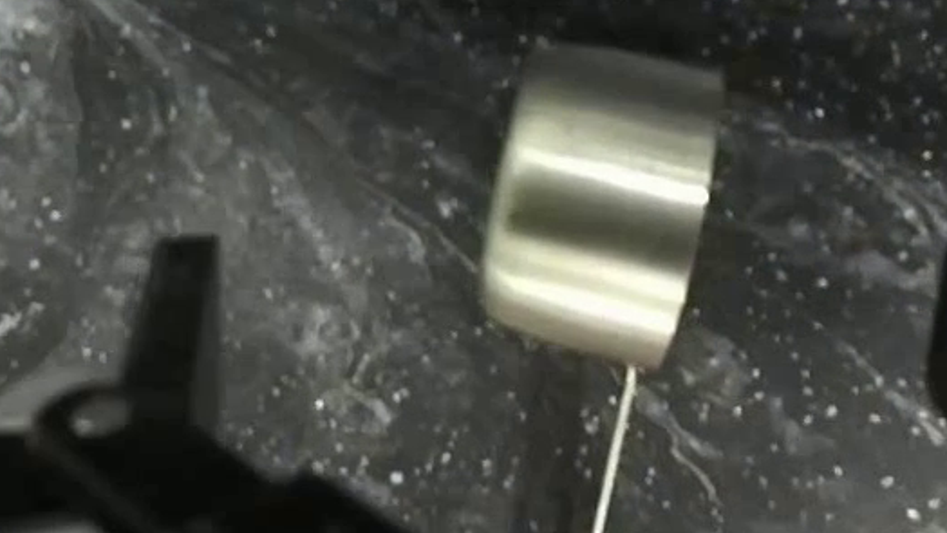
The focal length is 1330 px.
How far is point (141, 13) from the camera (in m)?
0.211
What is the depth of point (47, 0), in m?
0.214
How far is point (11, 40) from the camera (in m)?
0.217
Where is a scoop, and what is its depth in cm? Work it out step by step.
Location: (600, 208)
Edges: (482, 283), (676, 327)
Apparent size = sqrt((676 - 482)^2 + (327 - 283)^2) = 199 px
Real size: about 2.5 cm
Distance from the camera = focal length * real size / apparent size = 1330 * 2.5 / 199 = 16.7 cm
